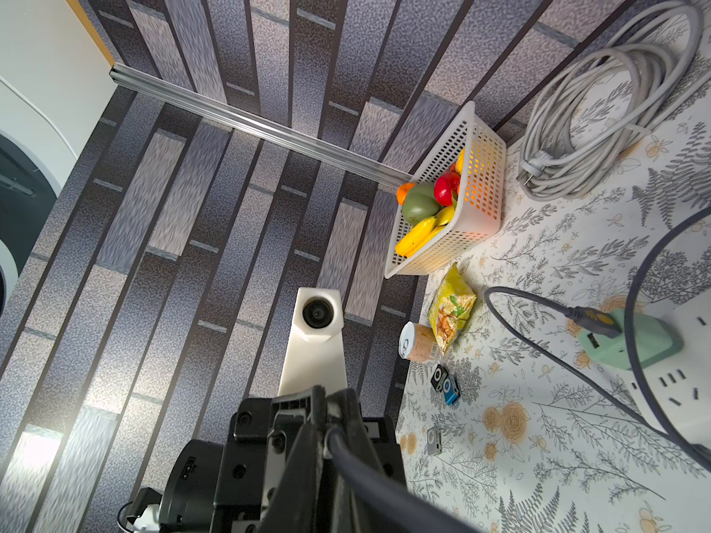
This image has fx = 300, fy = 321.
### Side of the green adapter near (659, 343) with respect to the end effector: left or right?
I'm going with right.

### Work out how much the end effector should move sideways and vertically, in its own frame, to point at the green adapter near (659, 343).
Move 0.250 m to the right and 0.060 m down.

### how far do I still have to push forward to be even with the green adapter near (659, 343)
Looks like 0.118 m.

